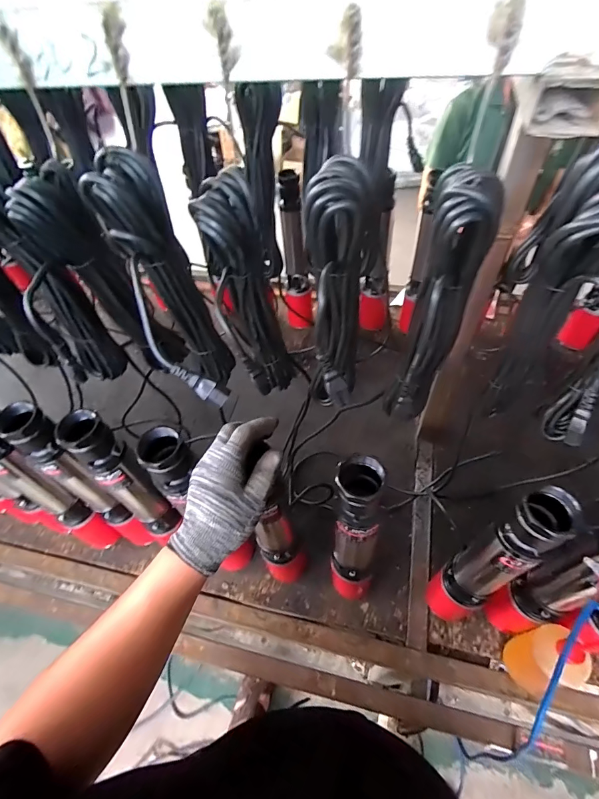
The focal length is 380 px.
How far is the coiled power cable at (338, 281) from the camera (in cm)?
47.9
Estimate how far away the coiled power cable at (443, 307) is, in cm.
39.9
